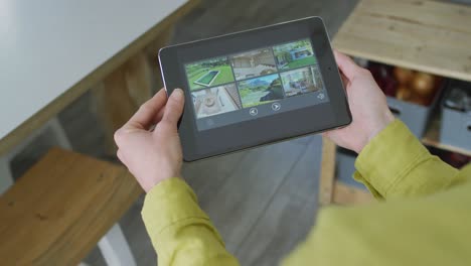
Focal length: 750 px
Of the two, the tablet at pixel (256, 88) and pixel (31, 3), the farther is pixel (31, 3).
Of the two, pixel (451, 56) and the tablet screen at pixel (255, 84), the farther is pixel (451, 56).
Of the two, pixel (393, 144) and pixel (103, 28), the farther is pixel (103, 28).
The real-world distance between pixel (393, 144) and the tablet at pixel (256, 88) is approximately 0.180 meters.
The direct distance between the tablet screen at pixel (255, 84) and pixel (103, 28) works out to 0.291 meters.
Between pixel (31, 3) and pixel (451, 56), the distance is 0.640 meters.
